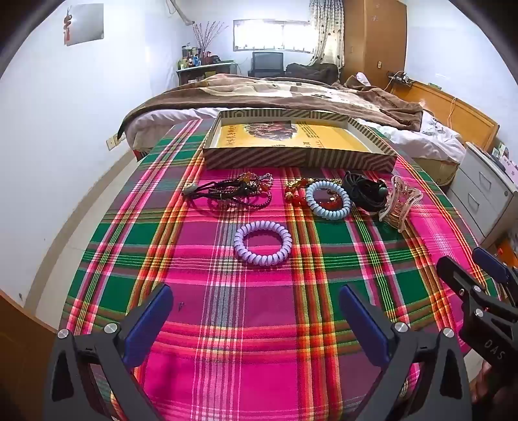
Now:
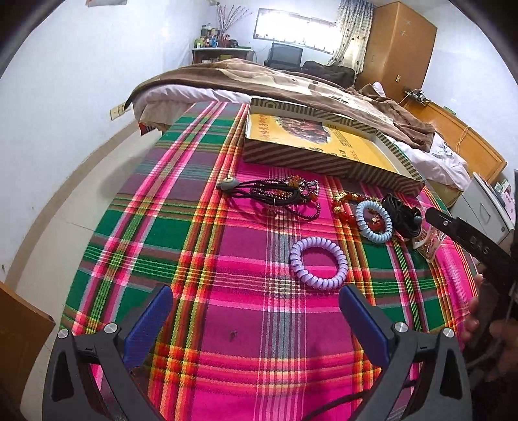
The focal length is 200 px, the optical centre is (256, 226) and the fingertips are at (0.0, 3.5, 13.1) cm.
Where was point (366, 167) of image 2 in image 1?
[324, 152]
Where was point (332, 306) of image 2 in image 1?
[273, 281]
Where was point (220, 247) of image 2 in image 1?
[178, 239]
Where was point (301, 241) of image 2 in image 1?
[245, 226]
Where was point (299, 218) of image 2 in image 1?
[249, 208]
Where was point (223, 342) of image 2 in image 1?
[173, 312]
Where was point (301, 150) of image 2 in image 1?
[255, 148]
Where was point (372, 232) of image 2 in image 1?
[324, 209]
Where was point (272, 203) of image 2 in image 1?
[220, 198]
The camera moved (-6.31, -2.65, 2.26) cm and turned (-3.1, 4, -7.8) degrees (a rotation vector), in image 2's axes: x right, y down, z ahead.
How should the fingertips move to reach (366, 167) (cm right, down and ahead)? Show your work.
Same point in image 1: (324, 152)
Lens distortion: too large to triangulate
Depth by eye ≈ 24.4 cm
Right of the camera ≈ 15.6 cm
Down from the camera ≈ -8.4 cm
Offset = (right, down, depth) - fingertips = (15.6, -8.4, 24.4) - (0.0, 3.5, 13.1) = (15.6, -11.9, 11.3) cm
Between the fingers? no
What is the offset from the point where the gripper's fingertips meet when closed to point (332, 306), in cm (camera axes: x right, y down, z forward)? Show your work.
Same point in image 1: (273, 281)
Lens distortion: too large to triangulate
Depth by eye ≈ 14.2 cm
Right of the camera ≈ 6.1 cm
Down from the camera ≈ 6.4 cm
Offset = (right, down, depth) - fingertips = (6.1, 6.4, 14.2) - (0.0, 3.5, 13.1) = (6.1, 2.9, 1.1) cm
Between the fingers? no
